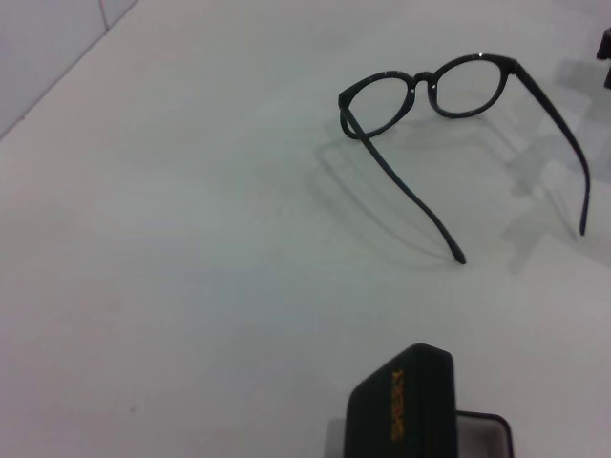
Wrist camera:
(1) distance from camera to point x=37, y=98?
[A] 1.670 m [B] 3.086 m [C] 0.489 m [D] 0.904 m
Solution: [C]
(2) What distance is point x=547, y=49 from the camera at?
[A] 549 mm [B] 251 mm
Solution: [A]
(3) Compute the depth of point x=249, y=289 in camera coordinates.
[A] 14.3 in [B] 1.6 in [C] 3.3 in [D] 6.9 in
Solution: [A]
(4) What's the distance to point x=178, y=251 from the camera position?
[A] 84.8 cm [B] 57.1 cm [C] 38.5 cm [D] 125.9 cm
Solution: [C]
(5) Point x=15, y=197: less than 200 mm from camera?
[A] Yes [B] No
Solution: [B]
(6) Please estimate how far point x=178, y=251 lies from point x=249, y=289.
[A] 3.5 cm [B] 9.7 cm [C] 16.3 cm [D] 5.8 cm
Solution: [D]
